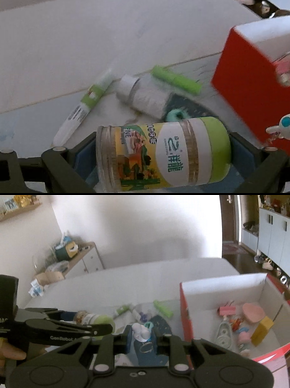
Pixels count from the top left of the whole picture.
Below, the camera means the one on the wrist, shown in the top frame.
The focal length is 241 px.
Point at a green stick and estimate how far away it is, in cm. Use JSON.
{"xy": [177, 80], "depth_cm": 35.4}
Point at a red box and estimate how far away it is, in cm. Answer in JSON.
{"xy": [251, 96], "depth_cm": 30.8}
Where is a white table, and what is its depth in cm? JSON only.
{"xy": [24, 57], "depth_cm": 35.3}
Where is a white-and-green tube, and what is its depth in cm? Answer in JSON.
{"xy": [84, 102], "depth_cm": 29.3}
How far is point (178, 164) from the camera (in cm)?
12.5
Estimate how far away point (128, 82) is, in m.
0.304
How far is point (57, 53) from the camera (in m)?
0.372
